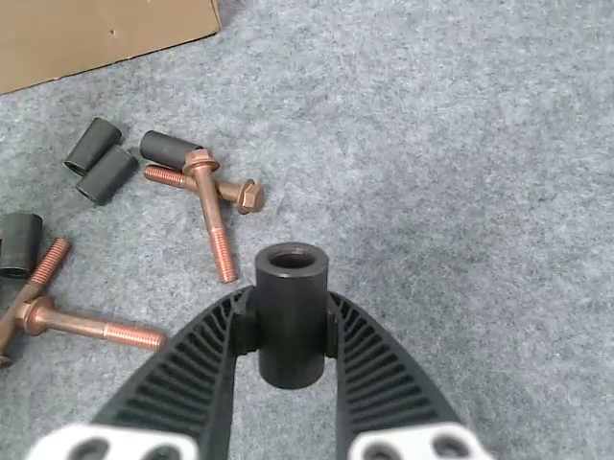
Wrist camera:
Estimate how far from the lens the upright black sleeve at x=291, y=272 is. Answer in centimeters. About 11.5 cm from the camera.
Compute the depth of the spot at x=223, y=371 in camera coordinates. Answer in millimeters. Close to 96 mm.
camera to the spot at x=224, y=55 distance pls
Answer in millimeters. It's roughly 303 mm from the lens.
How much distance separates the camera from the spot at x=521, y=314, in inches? It's 8.8 in away.
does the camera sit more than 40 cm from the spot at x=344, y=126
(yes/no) No.
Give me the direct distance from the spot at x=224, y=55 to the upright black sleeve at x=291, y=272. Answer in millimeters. Around 237 mm.
